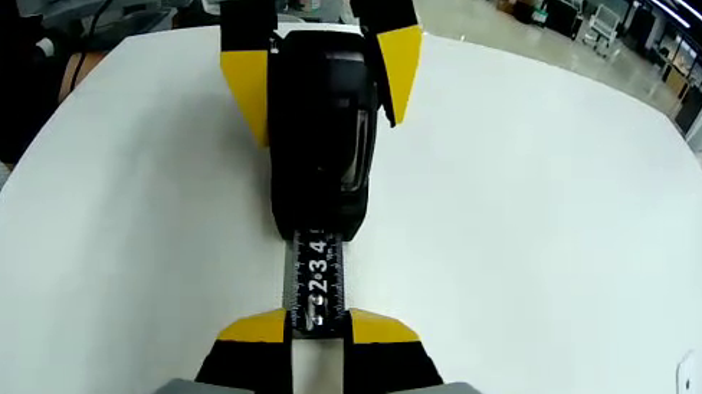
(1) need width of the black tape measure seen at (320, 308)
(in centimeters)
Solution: 2 centimeters
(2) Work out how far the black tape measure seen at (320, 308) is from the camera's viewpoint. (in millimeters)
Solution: 118 millimeters
